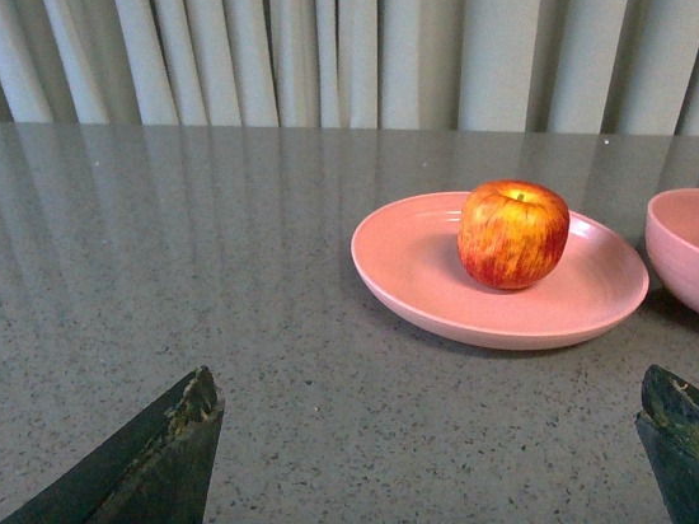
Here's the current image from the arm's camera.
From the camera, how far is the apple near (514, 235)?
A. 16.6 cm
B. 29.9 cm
B
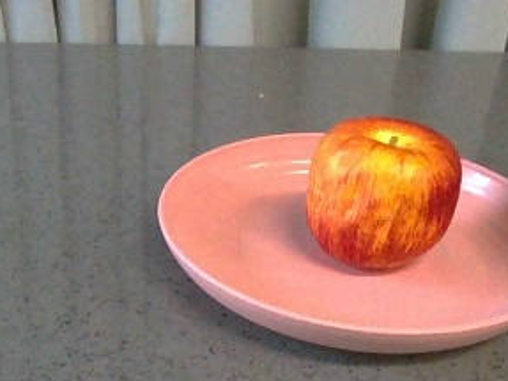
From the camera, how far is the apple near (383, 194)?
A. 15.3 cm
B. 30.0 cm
B
